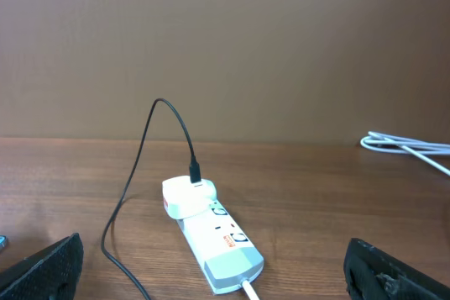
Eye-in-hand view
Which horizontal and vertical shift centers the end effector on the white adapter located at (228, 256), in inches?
0.6 to the right, then 6.2 down
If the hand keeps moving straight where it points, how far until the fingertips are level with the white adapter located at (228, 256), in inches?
5.9
